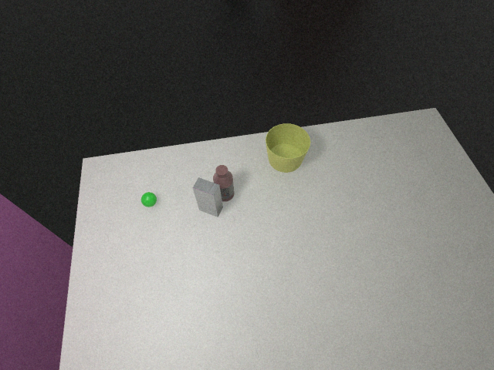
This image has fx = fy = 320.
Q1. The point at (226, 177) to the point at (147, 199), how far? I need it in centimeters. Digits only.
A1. 21.6

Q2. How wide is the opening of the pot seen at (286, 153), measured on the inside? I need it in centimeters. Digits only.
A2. 11.8

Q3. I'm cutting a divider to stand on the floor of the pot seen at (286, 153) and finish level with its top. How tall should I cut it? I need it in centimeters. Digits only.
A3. 7.4

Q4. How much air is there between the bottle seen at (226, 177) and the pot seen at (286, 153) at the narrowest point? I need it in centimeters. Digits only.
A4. 12.2

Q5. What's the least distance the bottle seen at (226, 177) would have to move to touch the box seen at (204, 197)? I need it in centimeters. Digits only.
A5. 1.6

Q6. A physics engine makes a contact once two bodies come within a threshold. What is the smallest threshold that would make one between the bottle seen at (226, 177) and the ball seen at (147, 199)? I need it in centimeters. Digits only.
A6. 15.5

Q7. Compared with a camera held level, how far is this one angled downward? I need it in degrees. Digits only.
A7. 59

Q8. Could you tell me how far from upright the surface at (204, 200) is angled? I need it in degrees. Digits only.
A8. 0

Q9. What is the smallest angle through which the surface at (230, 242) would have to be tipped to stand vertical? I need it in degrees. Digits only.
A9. 90

